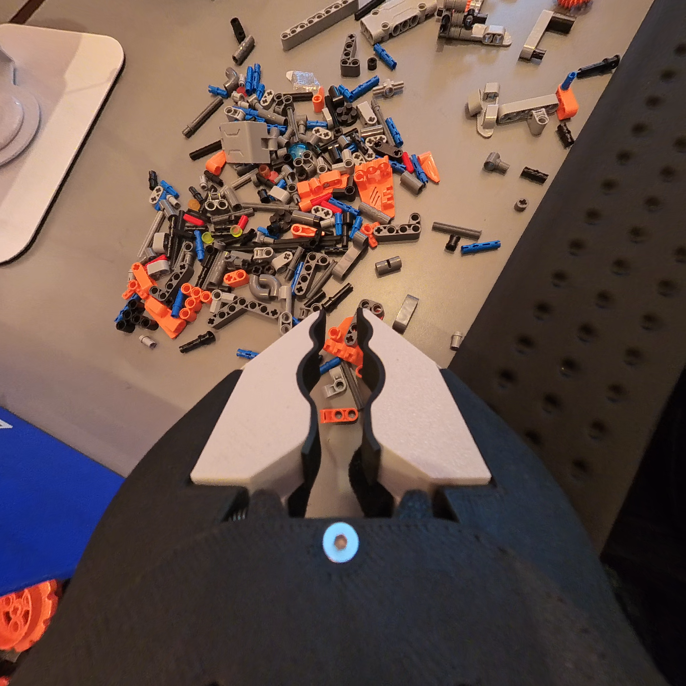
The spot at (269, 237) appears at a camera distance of 20 centimeters.
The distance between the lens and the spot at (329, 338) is 18 centimeters.
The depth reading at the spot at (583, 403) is 15 centimeters.
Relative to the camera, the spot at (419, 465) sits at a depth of 7 centimeters.
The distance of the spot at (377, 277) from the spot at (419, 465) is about 15 centimeters.
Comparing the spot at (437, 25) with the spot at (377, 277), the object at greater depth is the spot at (437, 25).
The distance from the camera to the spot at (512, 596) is 4 centimeters.
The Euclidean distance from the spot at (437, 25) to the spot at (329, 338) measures 27 centimeters.
